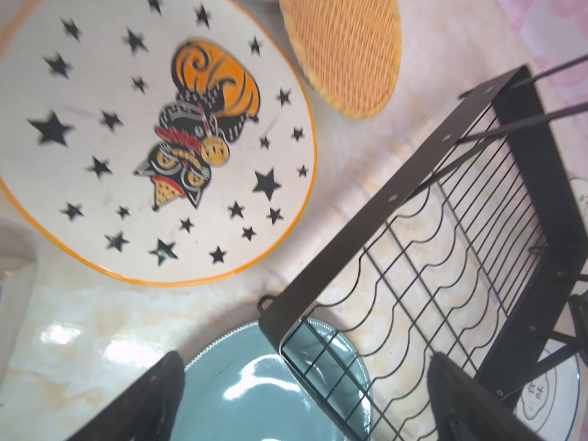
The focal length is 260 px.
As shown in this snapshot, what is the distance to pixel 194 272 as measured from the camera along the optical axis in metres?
0.201

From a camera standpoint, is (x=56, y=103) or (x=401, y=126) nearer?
(x=56, y=103)

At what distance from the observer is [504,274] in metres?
0.393

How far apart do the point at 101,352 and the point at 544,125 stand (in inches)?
20.71

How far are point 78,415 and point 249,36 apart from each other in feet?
1.004

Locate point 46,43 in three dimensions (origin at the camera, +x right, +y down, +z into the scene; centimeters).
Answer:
(-16.1, -10.8, 17.3)

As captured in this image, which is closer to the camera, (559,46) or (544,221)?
(544,221)

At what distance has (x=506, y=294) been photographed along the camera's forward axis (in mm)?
390

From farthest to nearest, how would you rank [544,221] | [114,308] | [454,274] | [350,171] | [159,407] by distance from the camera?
[544,221] > [454,274] > [350,171] > [114,308] > [159,407]

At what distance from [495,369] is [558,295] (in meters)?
0.143

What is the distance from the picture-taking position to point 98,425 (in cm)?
6.4

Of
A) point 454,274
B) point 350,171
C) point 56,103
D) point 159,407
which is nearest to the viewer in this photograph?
point 159,407

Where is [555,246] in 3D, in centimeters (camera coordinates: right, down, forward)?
(41.8, 3.8, 39.3)

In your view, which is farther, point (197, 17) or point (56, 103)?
point (197, 17)

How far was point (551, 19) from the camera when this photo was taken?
395 mm

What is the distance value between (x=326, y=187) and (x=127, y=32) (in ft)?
0.647

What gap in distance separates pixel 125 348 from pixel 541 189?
53.8cm

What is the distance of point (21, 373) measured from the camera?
7.12 inches

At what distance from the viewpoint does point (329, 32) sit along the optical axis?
0.246 meters

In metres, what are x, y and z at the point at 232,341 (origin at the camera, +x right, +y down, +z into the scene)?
(-0.051, 0.094, 0.216)

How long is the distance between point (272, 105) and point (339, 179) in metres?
0.098

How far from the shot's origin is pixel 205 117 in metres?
0.215

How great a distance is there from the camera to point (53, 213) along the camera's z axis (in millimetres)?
173
